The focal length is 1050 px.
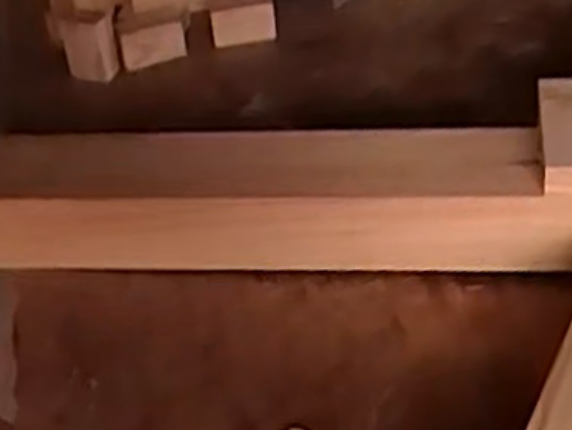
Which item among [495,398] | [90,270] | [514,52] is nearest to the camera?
[495,398]

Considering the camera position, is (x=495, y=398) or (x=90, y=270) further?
(x=90, y=270)

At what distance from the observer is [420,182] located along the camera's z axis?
2.473ft

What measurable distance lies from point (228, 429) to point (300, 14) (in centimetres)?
51.5

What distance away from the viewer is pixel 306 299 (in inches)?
31.20

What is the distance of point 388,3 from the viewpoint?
1.106 m

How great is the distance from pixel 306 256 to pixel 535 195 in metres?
0.176

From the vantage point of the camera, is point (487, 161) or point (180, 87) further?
point (180, 87)

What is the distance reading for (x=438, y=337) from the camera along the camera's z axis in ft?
2.456

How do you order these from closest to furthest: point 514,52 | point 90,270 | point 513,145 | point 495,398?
point 495,398
point 513,145
point 90,270
point 514,52

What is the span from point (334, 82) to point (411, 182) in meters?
0.309

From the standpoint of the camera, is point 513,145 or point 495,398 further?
point 513,145

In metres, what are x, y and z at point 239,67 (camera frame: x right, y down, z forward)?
(-0.049, -0.153, 1.090)

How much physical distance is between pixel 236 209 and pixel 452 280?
0.171 meters

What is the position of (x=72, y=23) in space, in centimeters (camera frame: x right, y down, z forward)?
(-21.3, -19.2, 105.1)

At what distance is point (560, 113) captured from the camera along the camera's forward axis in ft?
2.514

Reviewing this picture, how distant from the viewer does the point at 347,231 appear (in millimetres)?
766

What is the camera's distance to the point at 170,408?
720mm

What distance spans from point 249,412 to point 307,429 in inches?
1.69

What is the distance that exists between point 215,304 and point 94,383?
0.112m

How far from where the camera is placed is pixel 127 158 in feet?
2.720

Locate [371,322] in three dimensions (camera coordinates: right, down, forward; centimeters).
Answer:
(6.2, 7.8, 76.0)

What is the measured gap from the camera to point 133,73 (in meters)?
1.109
